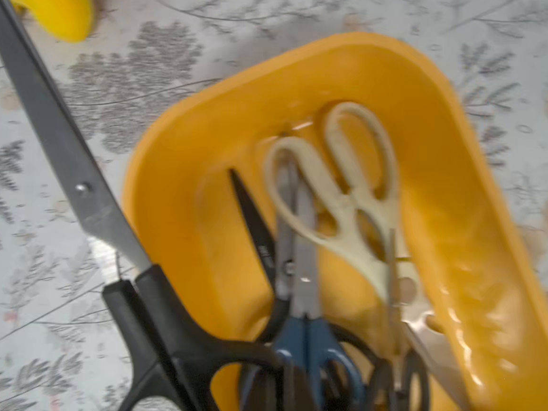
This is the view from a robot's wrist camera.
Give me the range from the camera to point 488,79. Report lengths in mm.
207 millimetres.
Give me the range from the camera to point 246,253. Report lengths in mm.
204 millimetres.
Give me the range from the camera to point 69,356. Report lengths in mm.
212 millimetres.
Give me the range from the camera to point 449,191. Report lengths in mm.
167 millimetres.
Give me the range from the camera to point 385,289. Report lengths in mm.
184 millimetres.
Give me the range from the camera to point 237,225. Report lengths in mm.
205 millimetres.
